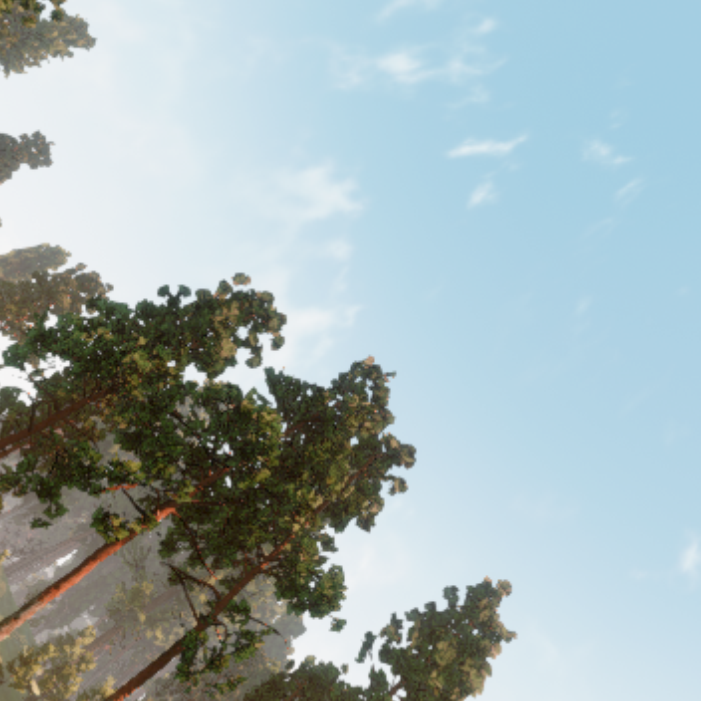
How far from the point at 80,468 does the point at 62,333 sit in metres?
7.51

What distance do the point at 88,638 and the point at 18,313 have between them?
3846 centimetres

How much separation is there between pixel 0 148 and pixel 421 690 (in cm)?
7343

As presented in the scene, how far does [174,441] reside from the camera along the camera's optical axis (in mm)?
37238

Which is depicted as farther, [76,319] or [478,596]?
[478,596]

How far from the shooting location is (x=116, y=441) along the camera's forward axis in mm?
39549

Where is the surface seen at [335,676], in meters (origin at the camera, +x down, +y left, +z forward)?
(30.18, 0.91, 59.15)

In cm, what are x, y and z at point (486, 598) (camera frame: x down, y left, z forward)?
(2385, -1346, 5972)

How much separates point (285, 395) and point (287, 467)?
5.33 m

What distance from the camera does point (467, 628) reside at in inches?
2334

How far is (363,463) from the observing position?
52.2 meters

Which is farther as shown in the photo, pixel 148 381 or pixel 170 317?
pixel 170 317

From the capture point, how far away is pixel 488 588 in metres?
62.7

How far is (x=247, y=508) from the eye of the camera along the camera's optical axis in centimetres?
4197

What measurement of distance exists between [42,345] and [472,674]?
143 feet

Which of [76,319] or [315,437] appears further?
[315,437]

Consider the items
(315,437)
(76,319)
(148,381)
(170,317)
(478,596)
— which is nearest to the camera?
(76,319)

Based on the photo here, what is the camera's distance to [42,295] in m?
66.1

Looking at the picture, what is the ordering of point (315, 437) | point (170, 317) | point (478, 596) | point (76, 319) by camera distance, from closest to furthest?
point (76, 319), point (170, 317), point (315, 437), point (478, 596)

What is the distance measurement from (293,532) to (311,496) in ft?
8.59

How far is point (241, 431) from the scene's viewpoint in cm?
4061

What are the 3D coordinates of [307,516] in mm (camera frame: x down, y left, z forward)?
(11957, 2679, 46066)

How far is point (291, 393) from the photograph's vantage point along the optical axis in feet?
159
